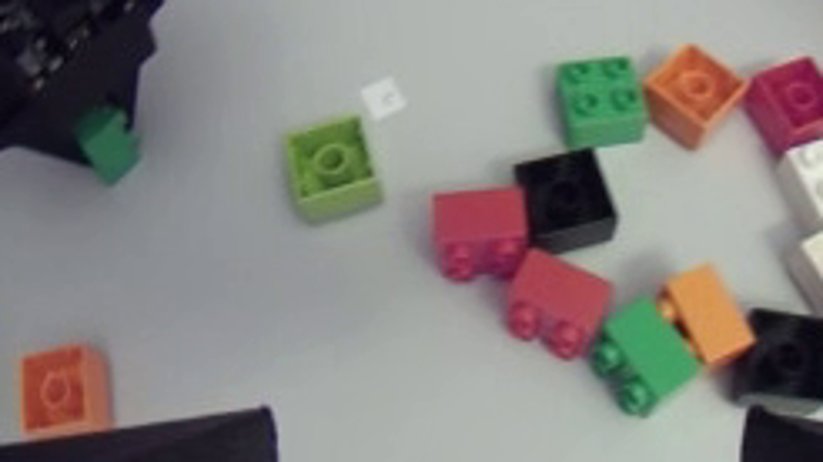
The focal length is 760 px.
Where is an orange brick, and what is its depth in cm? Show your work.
Location: (694, 88)
Endpoints: (657, 66), (721, 120)
Apparent span = √((721 − 657)² + (120 − 66)²) = 84 px
True span ≈ 3.5 cm
Depth = focal length × true span / apparent span = 760 × 3.5 / 84 = 31.7 cm
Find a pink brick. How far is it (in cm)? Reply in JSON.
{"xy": [797, 108], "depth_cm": 29.8}
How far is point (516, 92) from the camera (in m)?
0.323
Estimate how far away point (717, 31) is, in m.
0.340
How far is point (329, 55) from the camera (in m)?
0.333
